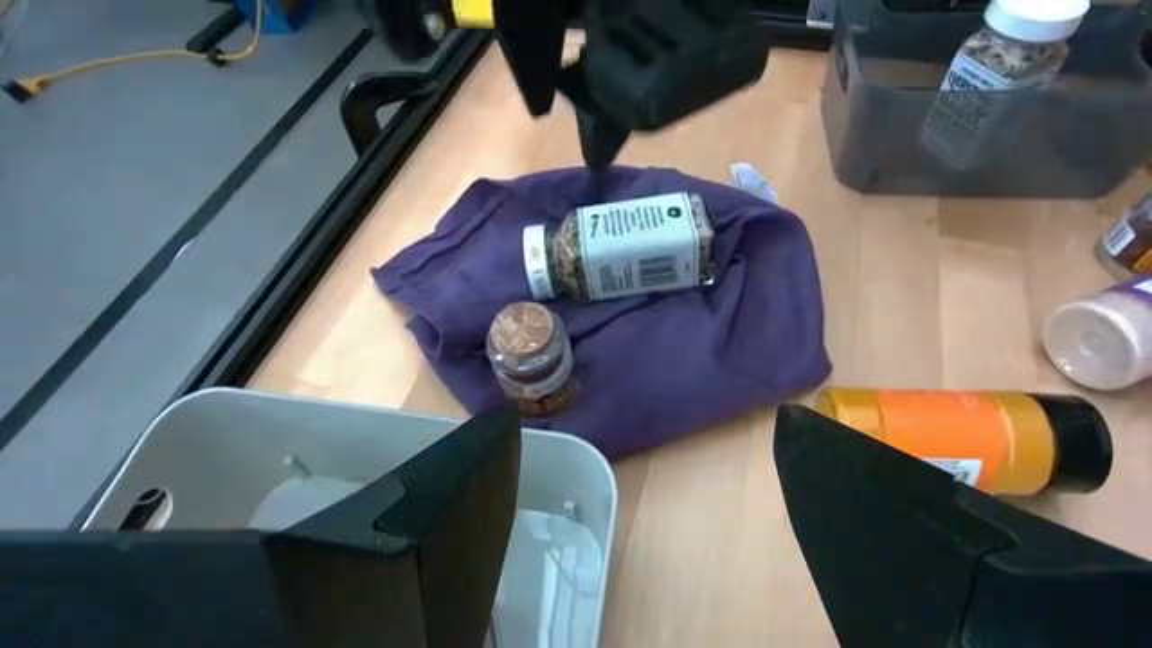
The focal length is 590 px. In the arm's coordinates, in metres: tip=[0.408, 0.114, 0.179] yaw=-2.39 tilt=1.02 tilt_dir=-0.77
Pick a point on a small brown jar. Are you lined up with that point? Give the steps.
Small brown jar: at (526, 348)
Spot straight below the gripper: (644, 633)
Error right in the picture: about -0.047 m
Error up in the picture: about 0.111 m
Picture right, in the arm's axes = (cos(yaw), sin(yaw)) = (cos(-2.39), sin(-2.39)) = (-0.731, -0.683)
Picture up, in the arm's axes = (-sin(yaw), cos(yaw)) = (0.683, -0.731)
Move = error right * picture right + error up * picture up = -0.047 * (-0.731, -0.683) + 0.111 * (0.683, -0.731) = (0.110, -0.049) m
Goal = tip + move = (0.408, 0.114) + (0.110, -0.049) = (0.518, 0.065) m
Length of the move = sqrt(0.110^2 + (-0.049)^2) = 0.120 m
Lined up (within 0.02 m)? 0.120 >= 0.02, so no
